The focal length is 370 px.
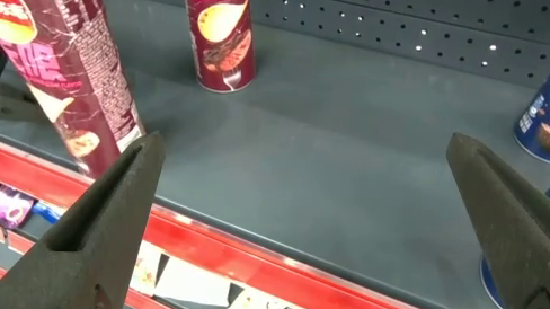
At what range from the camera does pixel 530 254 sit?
0.270 ft

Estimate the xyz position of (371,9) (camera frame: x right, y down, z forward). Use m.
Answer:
(0.111, -0.166, 0.428)

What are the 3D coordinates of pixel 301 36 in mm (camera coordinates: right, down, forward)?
(34, -151, 480)

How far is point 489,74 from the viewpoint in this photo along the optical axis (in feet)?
1.396

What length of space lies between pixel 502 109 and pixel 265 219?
28.1 cm

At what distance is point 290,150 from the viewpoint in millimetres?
352

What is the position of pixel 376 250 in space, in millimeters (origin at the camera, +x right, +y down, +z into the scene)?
(78, 74, 284)

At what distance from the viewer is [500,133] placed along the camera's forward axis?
368 mm

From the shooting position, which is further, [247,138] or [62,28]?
[247,138]

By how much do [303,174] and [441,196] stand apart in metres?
0.119

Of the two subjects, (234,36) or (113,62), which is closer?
(113,62)

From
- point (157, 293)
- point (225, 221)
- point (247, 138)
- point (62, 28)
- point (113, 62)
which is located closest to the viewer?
point (62, 28)

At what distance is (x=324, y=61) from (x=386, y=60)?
7.5cm

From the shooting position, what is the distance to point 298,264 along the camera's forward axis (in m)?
0.276

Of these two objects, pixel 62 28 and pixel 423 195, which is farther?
pixel 423 195

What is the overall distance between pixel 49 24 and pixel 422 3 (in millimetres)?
358

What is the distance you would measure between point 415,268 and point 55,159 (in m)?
0.328

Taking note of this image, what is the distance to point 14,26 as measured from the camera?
19.7 centimetres

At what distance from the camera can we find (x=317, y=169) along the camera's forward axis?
0.338 m

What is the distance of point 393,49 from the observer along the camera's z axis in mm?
449

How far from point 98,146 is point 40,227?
0.630 metres

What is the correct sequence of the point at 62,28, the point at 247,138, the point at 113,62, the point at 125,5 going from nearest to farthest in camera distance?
the point at 62,28
the point at 113,62
the point at 247,138
the point at 125,5

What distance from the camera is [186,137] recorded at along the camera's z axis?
366mm
